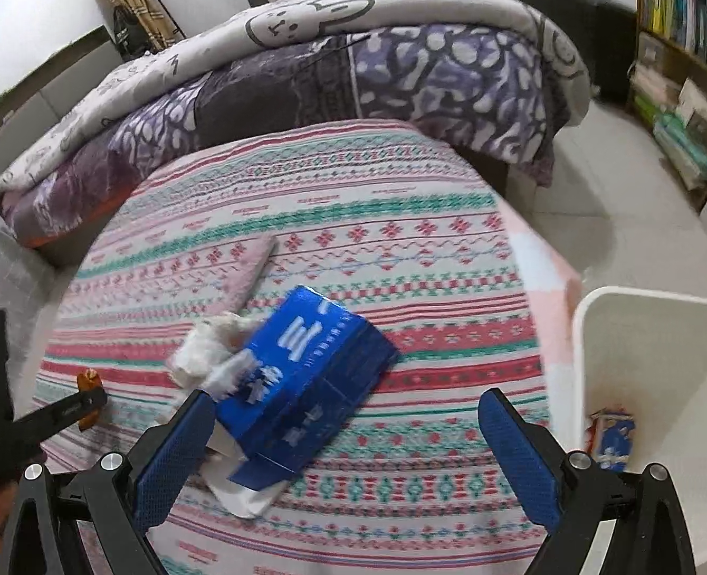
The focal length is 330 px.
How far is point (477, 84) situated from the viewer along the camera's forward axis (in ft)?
1.073

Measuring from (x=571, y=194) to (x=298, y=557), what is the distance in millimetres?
747

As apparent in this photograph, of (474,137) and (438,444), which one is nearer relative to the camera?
(438,444)

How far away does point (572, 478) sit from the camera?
56 mm

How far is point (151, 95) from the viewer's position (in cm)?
48.5

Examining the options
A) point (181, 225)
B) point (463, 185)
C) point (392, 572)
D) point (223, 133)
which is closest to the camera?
point (392, 572)

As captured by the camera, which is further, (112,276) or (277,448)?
(112,276)

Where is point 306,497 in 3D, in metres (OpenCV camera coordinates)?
(-0.028, 0.127, 0.167)

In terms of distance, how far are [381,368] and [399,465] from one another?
0.200ft

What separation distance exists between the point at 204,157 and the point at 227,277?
26.6 centimetres

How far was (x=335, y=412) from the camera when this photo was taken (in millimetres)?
181

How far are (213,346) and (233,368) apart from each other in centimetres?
2.5

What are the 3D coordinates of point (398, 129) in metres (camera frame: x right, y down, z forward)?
(0.054, -0.190, 0.355)

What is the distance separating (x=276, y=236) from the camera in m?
0.285

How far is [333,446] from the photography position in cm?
18.2

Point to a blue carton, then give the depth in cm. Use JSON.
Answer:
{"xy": [306, 376], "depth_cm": 17.2}

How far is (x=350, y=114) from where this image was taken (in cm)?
40.1

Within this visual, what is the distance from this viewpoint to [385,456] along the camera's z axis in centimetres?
17.2
